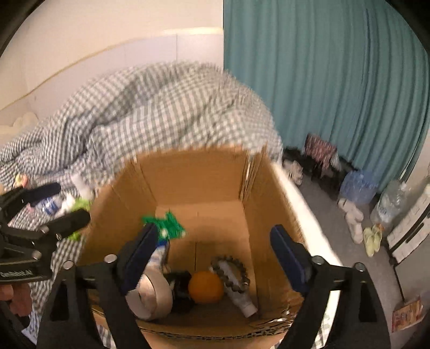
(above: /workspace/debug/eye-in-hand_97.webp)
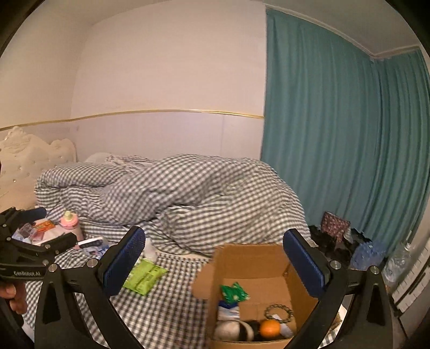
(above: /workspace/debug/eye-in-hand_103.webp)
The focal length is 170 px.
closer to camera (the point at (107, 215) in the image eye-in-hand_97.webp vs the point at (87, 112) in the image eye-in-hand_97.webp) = the point at (107, 215) in the image eye-in-hand_97.webp
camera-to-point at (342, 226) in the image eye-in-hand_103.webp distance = 144.5 centimeters
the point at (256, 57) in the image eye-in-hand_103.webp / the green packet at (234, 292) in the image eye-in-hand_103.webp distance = 156.9 centimeters
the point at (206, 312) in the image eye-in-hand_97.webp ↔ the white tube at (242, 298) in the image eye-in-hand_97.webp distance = 6.5 centimeters
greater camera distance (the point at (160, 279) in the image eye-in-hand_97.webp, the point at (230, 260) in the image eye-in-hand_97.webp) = the point at (230, 260) in the image eye-in-hand_97.webp
